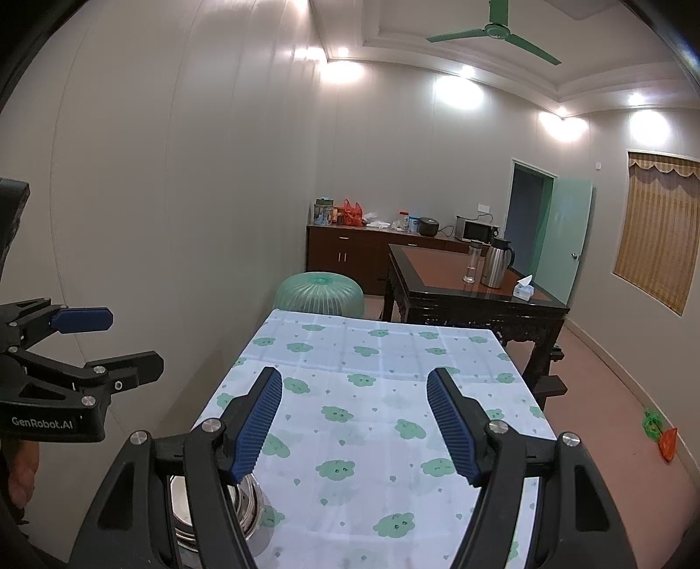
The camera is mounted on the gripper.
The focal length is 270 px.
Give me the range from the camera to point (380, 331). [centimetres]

84.5 centimetres.

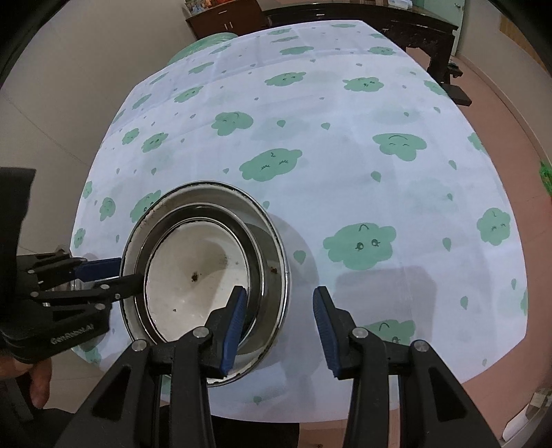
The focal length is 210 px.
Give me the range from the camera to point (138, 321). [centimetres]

14.9 centimetres.

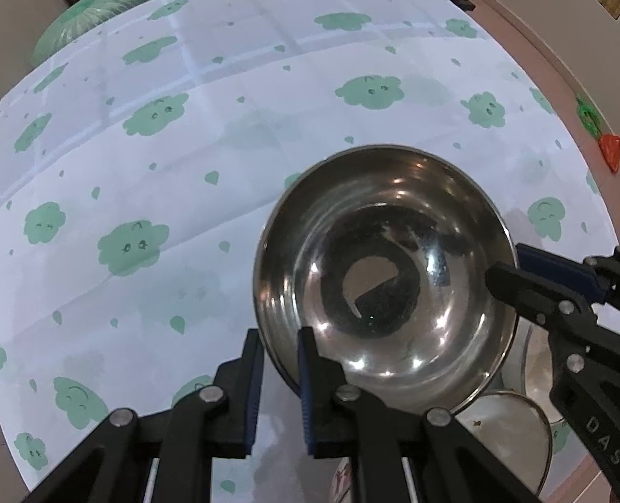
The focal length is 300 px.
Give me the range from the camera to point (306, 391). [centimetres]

8.2 centimetres.

